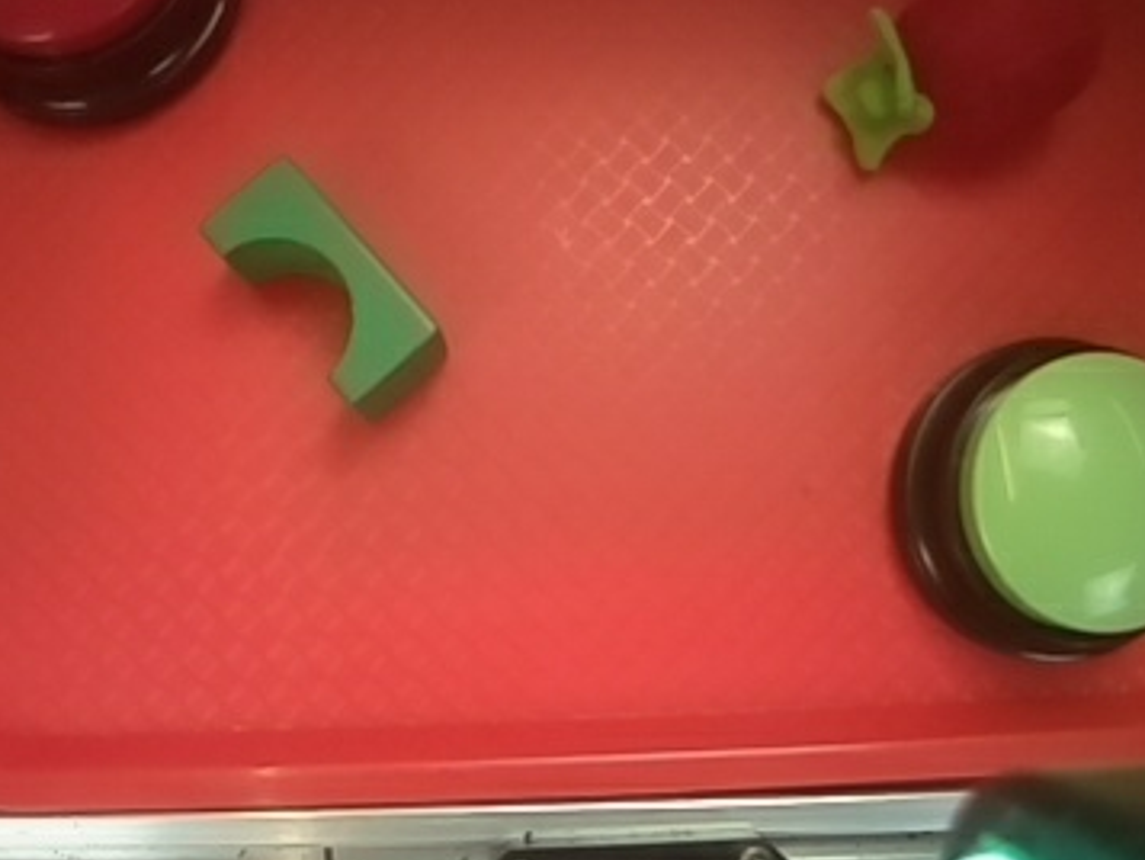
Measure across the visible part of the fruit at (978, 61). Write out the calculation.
Actual span ~ 7.1 cm
Opposite edges: (845, 122), (1093, 10)
Span in the image = sqrt((1093 - 845)**2 + (122 - 10)**2) = 272 px
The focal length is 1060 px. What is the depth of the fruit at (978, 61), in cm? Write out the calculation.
Depth = focal length * actual span / span in the image = 1060 * 7.1 / 272 = 27.7 cm
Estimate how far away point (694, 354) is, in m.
0.298
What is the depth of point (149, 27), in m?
0.278
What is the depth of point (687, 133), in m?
0.300
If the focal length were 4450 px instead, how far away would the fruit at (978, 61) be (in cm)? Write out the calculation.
Depth = focal length * actual span / span in the image = 4450 * 7.1 / 272 = 116.2 cm
